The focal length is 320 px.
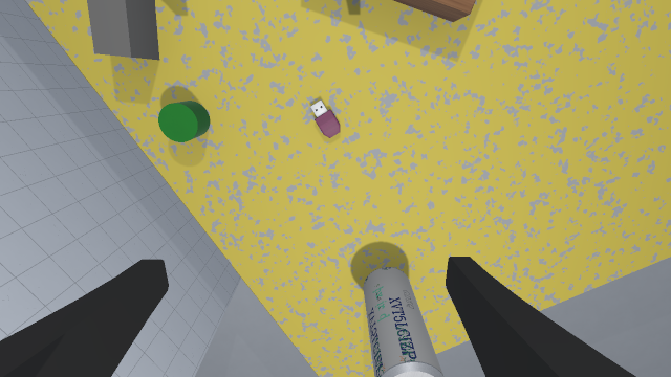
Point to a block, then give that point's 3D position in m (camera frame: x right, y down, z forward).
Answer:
(124, 27), at (-0.160, -0.122, 0.242)

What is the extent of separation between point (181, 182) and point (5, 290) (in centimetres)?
35.5

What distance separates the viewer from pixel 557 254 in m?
0.35

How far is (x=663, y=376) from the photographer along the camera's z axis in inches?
57.70

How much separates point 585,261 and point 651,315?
5.006 feet

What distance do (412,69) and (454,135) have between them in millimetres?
76

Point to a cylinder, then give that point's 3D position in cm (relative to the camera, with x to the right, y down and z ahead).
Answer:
(184,120), at (-13.2, -5.9, 27.8)

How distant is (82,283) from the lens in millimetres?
542

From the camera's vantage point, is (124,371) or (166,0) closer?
(166,0)

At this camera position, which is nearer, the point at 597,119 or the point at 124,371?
the point at 597,119

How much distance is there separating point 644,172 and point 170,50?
474 millimetres

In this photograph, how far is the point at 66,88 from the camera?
71.7 cm

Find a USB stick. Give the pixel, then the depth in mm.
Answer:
(325, 119), 298 mm

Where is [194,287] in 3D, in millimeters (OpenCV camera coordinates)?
(-343, 241, 776)

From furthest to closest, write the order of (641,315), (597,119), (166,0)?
(641,315) → (597,119) → (166,0)

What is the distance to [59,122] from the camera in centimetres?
65.7

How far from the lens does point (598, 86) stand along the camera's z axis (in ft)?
0.97

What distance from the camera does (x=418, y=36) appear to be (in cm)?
28.2

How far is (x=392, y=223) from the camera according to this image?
342 millimetres

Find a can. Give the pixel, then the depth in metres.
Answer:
(397, 328), 0.269 metres

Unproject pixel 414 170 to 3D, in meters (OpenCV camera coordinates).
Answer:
(0.080, -0.019, 0.323)
